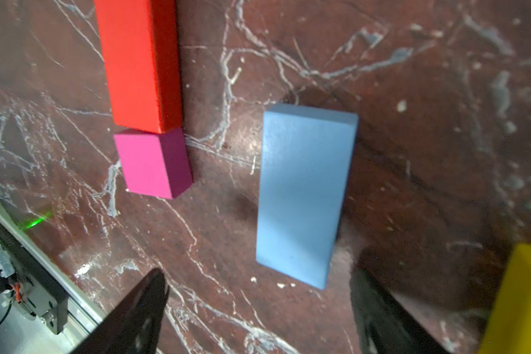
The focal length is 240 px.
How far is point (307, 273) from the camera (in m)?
0.090
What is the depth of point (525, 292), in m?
0.065
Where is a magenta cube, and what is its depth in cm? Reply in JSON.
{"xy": [150, 164], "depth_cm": 11.0}
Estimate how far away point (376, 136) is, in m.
0.081
